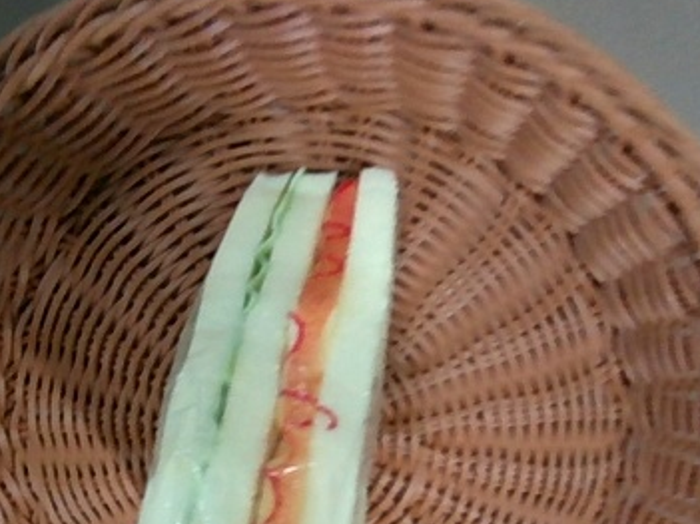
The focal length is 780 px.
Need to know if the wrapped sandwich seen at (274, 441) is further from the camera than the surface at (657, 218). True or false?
False.
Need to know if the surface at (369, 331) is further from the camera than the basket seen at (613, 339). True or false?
False.
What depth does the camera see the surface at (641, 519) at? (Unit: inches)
9.9 in or so.
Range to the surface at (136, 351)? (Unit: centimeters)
It's about 27.3 cm away.
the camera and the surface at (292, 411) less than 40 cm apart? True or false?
True.
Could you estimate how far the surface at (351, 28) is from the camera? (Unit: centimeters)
I'd estimate 22.7 cm.
